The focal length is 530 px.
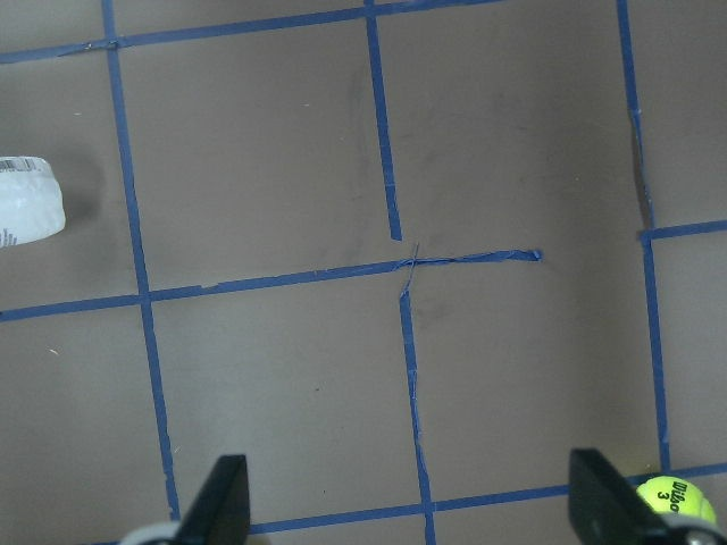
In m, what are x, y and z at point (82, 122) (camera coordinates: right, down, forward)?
(-0.263, -0.142, 0.491)

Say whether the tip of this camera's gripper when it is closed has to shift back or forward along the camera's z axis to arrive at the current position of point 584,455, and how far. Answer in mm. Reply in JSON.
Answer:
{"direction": "back", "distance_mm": 21}

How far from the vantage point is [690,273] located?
1.656ft

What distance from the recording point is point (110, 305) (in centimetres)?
50.0

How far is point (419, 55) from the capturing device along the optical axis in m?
0.491

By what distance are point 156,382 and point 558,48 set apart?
1.620 ft

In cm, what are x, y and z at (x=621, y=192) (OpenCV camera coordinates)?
(24.4, -7.8, 50.0)

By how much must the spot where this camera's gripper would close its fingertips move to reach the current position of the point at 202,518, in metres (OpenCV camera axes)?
(-0.047, -0.005, -0.047)

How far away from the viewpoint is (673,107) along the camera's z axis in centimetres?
49.6

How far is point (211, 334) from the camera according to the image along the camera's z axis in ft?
1.649

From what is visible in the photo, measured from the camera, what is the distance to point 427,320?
1.655 feet

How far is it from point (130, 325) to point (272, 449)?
0.180m

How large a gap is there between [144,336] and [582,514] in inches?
17.79

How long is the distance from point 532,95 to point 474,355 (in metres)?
0.252

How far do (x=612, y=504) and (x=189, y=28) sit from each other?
1.681ft

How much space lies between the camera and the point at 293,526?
513 mm

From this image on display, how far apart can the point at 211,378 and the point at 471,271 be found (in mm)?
269

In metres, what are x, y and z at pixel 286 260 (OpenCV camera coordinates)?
(-0.074, -0.013, 0.500)

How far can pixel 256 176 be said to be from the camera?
49.6 cm

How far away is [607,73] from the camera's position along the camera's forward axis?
494 mm

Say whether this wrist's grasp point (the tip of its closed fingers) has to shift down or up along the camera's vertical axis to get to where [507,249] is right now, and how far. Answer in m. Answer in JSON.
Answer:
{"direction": "up", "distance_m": 0.082}

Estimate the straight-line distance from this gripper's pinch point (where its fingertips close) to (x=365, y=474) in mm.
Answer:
377
